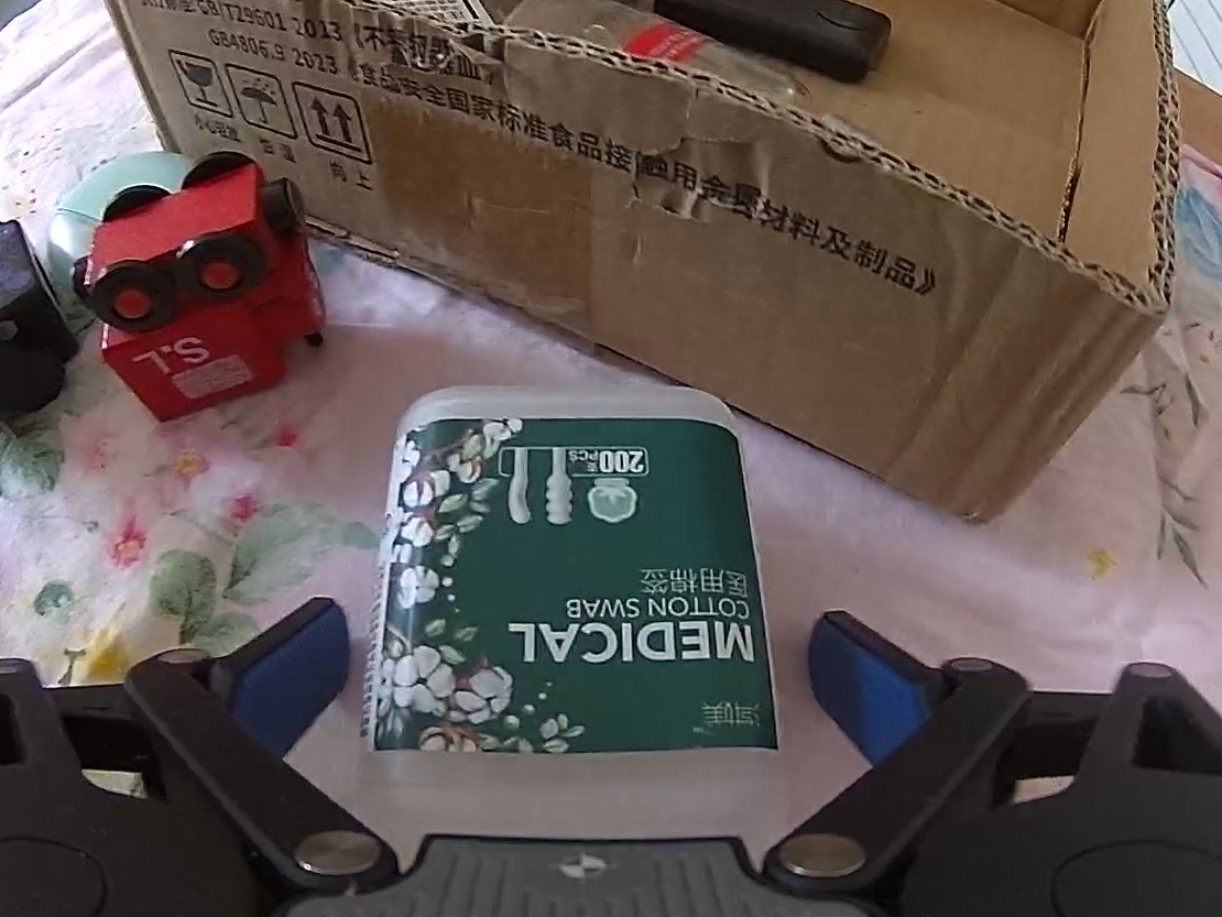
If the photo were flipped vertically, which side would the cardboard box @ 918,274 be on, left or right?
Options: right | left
right
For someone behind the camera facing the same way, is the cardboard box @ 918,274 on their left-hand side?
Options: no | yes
no
